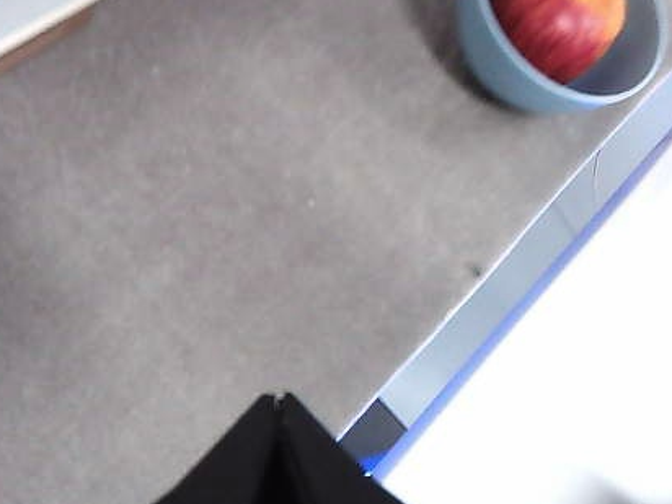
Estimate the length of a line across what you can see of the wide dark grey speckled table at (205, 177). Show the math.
Physical size ≈ 23.2 cm
Edges: (95, 19), (363, 405)
Size in the image = sqrt((363 - 95)^2 + (405 - 19)^2) = 470 px
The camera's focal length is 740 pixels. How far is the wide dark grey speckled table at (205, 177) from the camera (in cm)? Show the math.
Distance = focal length * physical size / size in the image = 740 * 23.2 / 470 = 36.5 cm
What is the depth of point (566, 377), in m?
0.399
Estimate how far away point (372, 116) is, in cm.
40.5
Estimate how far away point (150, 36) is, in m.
0.375
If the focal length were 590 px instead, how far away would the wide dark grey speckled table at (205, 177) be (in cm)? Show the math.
Distance = focal length * physical size / size in the image = 590 * 23.2 / 470 = 29.1 cm
